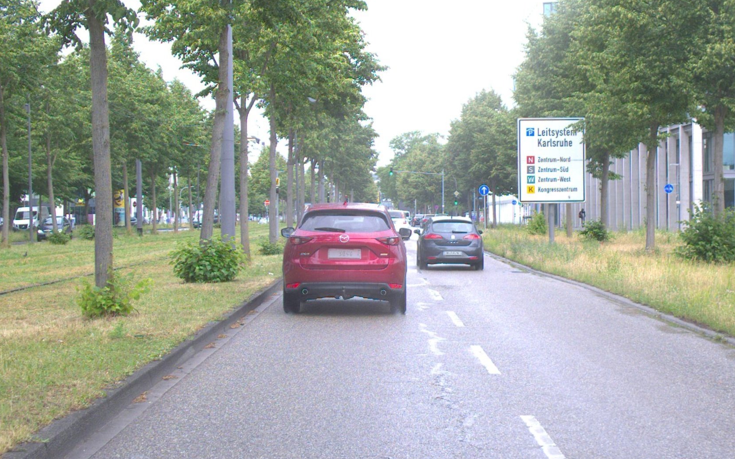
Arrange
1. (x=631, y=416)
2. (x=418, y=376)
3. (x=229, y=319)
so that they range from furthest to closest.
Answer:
(x=229, y=319) → (x=418, y=376) → (x=631, y=416)

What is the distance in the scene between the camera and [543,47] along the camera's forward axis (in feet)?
192

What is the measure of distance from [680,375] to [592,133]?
39.7 meters

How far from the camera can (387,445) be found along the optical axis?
394 inches

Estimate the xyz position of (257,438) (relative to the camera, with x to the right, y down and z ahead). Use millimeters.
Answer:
(-732, 1390, 10090)

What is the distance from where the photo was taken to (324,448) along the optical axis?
975 cm

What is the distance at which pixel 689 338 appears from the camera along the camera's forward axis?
18.2 meters

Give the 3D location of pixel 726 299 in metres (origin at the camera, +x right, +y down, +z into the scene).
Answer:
(4.92, 0.95, 20.67)

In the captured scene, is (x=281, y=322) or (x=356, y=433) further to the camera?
(x=281, y=322)

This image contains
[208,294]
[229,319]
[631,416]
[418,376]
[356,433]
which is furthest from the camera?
[208,294]

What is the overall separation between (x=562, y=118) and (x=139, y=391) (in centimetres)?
4311

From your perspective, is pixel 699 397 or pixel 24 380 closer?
pixel 24 380

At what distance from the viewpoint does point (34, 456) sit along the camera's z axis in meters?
8.42

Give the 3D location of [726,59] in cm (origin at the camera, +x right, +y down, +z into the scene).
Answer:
(857, -403, 3601)

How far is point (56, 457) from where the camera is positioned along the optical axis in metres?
8.85

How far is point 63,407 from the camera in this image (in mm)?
10017

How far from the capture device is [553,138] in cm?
5354

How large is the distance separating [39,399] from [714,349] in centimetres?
891

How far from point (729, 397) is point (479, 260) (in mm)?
27452

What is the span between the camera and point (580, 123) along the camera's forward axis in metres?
53.5

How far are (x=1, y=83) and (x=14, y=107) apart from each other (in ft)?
15.5

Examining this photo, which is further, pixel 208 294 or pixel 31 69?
pixel 31 69

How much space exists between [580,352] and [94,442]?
7887 millimetres
